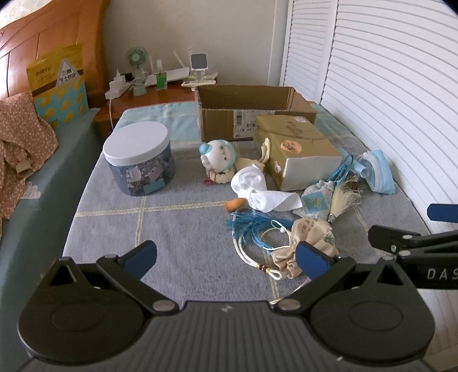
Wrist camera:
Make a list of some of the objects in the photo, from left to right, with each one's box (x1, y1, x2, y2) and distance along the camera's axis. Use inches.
clear jar with white lid: [103, 122, 175, 196], 9.7 in
green mini fan: [126, 47, 148, 96], 25.9 in
open brown cardboard box: [195, 84, 316, 142], 13.5 in
snowman figurine: [199, 140, 236, 184], 10.9 in
blue tassel: [226, 210, 293, 250], 9.9 in
white cloth: [231, 165, 302, 213], 10.2 in
open brown cardboard box: [254, 115, 342, 191], 10.3 in
beige drawstring pouch: [271, 218, 339, 279], 8.4 in
cream tassel: [328, 182, 361, 223], 10.4 in
blue face mask: [359, 150, 395, 194], 11.2 in

